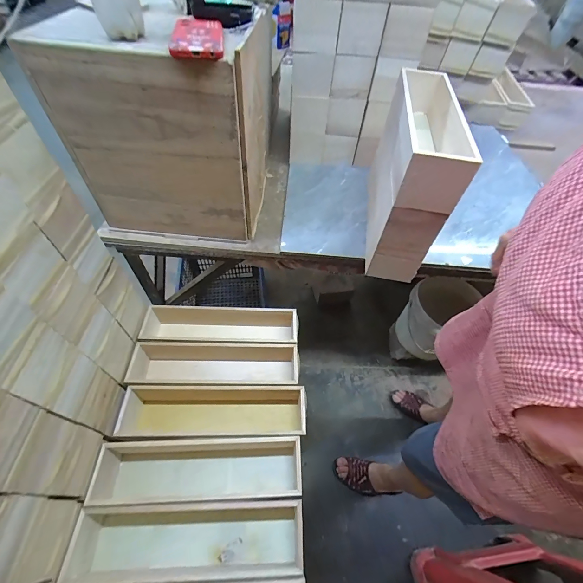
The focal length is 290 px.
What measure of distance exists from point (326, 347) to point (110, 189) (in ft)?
3.189

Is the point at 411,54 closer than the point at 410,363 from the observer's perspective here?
Yes

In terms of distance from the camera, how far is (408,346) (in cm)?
111.8

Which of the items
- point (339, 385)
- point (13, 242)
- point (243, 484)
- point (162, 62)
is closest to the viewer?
point (13, 242)

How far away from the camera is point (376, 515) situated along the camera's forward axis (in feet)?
3.159

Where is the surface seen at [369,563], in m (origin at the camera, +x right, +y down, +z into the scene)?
(0.232, 0.812, 0.873)

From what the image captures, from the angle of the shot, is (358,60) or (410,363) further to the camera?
(410,363)

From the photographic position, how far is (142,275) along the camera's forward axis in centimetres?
84.3

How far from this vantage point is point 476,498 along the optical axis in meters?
0.466

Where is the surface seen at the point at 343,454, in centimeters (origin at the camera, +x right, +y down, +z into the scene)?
(18.6, 58.0, 104.2)

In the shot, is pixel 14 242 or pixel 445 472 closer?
pixel 14 242

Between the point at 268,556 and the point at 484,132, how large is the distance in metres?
1.374

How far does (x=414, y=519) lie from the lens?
0.953 m

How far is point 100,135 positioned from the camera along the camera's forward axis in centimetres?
49.7

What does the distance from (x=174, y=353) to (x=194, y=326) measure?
0.358 ft

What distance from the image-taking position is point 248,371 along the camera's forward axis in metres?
0.764

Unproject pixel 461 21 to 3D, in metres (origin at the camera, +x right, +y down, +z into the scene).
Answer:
(0.480, -0.763, 0.827)

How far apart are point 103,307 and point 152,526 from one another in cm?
42.7

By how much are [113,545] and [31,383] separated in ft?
1.197

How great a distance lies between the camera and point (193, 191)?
0.597m

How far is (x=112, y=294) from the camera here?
0.588 m

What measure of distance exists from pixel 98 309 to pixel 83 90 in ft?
1.180

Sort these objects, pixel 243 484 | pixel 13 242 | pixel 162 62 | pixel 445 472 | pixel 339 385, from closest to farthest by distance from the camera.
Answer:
pixel 13 242, pixel 162 62, pixel 445 472, pixel 243 484, pixel 339 385
